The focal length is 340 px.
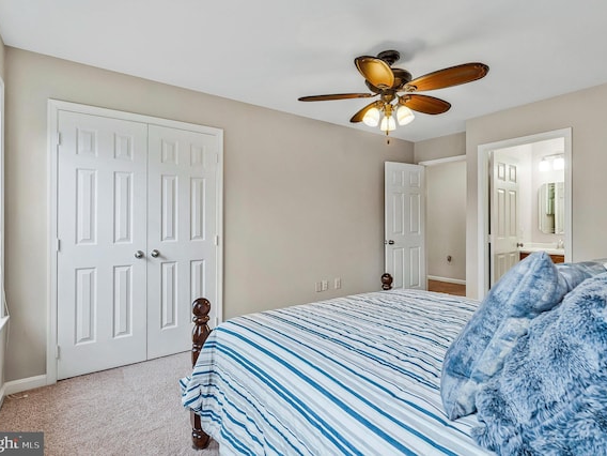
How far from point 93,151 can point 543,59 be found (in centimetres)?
357

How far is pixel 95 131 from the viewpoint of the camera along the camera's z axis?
276cm

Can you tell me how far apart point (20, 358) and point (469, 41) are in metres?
3.86

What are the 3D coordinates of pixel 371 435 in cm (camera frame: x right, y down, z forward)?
(18, 56, 93)

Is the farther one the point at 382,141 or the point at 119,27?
the point at 382,141

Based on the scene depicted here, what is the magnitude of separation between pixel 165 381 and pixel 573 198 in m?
3.94

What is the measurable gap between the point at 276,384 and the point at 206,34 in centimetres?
220

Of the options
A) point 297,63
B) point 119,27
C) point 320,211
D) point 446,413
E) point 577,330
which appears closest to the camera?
point 577,330

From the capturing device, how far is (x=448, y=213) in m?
6.65

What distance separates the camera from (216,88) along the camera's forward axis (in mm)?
3182

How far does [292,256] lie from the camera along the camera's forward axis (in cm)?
388

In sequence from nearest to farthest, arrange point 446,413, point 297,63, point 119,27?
point 446,413 < point 119,27 < point 297,63

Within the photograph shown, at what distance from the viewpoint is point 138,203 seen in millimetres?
2929

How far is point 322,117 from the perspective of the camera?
158 inches

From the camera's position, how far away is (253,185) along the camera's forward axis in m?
3.61

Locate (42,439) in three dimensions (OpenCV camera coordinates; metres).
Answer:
(-1.33, 1.07, 1.78)

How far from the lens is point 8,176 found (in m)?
2.44

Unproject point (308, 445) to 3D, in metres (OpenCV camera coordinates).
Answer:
(0.02, 0.68, 1.08)

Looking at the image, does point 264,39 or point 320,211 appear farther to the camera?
point 320,211

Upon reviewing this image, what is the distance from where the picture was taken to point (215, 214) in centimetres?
334

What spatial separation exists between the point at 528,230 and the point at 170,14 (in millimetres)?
5257

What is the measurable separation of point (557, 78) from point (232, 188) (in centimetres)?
310

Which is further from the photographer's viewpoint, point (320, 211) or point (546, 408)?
point (320, 211)
